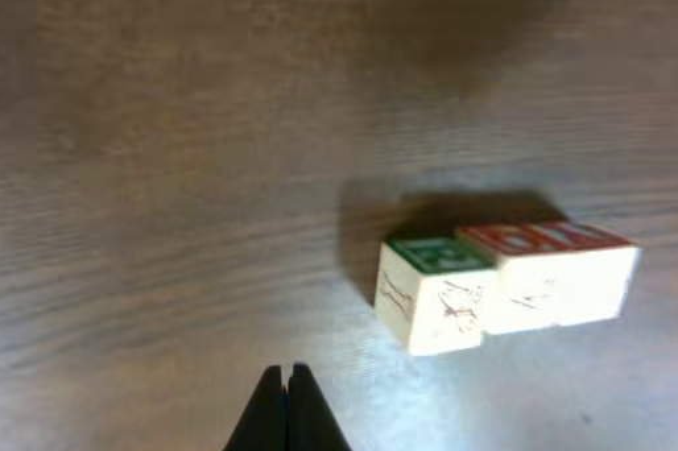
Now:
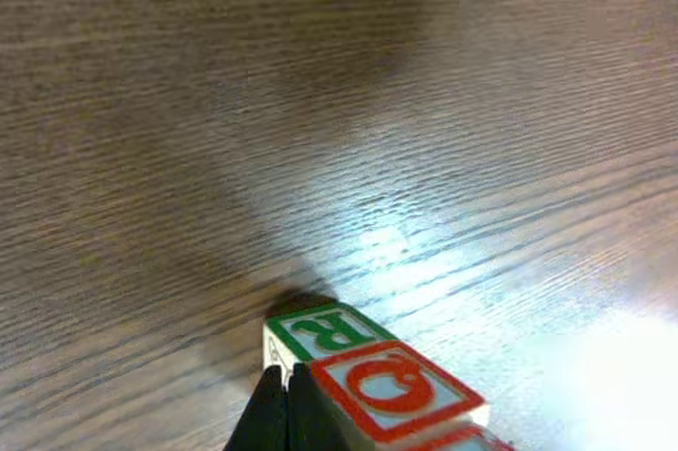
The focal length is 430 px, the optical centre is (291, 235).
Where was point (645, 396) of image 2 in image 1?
out of view
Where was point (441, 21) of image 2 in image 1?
[620, 19]
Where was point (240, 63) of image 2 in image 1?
[456, 32]
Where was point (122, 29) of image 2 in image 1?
out of view
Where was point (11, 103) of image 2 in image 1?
[306, 36]
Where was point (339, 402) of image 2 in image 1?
moved
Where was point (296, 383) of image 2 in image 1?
on the gripper
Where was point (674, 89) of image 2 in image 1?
out of view
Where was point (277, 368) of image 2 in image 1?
on the gripper
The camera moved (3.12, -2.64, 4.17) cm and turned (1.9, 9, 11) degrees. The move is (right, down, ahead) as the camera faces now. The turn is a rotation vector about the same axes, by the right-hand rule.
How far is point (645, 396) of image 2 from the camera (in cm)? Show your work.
Match in image 1: out of view, so can't triangulate
Depth by eye ≈ 30.0 cm
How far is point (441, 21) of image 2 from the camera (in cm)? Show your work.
Match in image 1: (620, 19)
Lens distortion: small
Without the rotation = (620, 19) rotated by (-1.9, -9, -11) degrees = (481, 9)
Disparity in x = 481 - 441 = 40 px
Pixels from centre = 481 - 291 = 190 px
Depth = (focal length · move right - pixels from centre · move ahead) / disparity = (430 · 3.12 - 190 · 4.17) / 40 = (1341.6 - 792.3) / 40 = 549.3 / 40 = 13.7 cm
